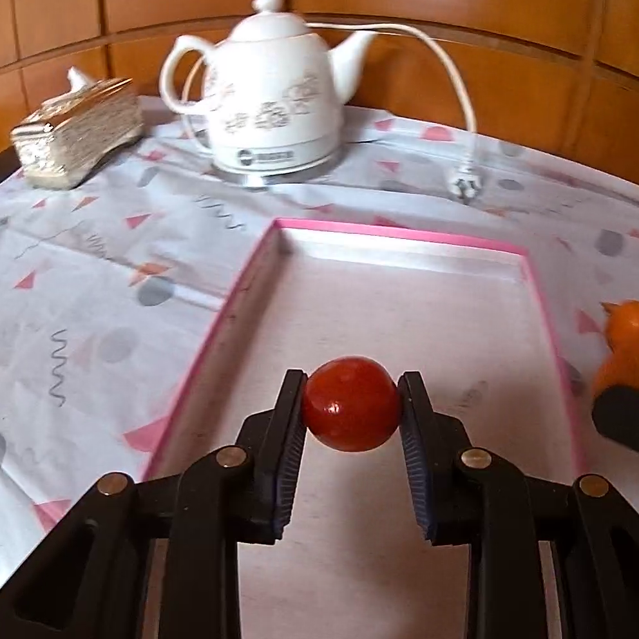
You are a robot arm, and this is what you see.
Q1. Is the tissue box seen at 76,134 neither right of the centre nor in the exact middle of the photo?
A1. Yes

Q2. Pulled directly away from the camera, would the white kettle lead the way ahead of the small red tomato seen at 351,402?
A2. Yes

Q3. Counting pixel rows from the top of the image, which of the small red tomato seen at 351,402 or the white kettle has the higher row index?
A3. The small red tomato

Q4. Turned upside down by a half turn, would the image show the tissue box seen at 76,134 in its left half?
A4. No

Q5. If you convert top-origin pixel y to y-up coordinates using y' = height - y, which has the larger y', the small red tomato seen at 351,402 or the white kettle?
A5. The white kettle

